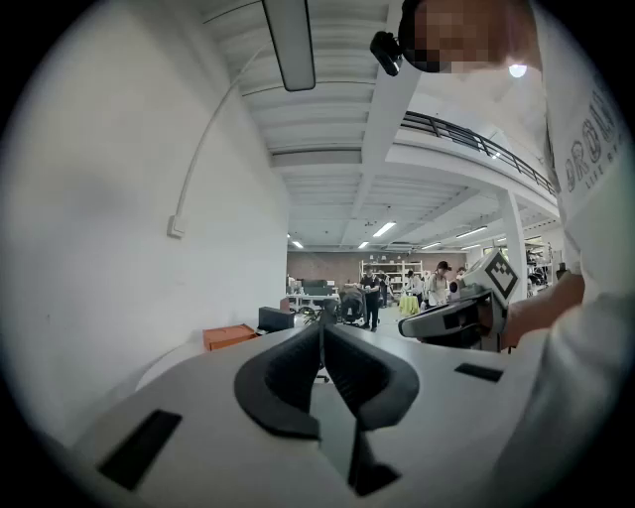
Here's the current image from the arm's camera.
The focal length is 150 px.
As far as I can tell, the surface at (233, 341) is sixty-one centimetres from the camera.
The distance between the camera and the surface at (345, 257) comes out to four hundred eighty-five centimetres.
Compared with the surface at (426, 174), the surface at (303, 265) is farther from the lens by three hundred forty-one centimetres.
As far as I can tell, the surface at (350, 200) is two hundred seventy-nine centimetres from the camera.
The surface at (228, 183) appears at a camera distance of ninety-three centimetres.
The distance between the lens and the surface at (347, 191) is two hundred forty-nine centimetres.
